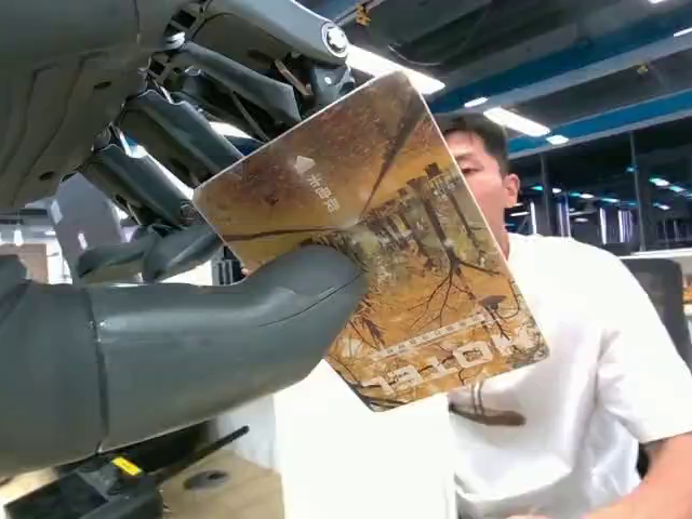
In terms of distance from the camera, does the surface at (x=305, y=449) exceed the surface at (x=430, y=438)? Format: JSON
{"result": false}

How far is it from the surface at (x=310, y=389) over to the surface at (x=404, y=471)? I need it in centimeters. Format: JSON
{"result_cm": 14.3}

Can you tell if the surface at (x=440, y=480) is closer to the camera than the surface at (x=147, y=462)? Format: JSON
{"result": true}

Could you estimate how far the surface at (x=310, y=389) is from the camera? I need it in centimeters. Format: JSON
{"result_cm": 38.0}

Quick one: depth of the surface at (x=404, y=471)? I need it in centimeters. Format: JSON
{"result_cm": 44.5}

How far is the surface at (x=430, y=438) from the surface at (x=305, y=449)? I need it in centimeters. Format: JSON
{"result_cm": 15.4}

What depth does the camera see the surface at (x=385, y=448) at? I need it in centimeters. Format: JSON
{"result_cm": 43.1}

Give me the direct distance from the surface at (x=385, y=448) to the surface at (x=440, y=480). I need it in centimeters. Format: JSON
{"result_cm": 8.8}

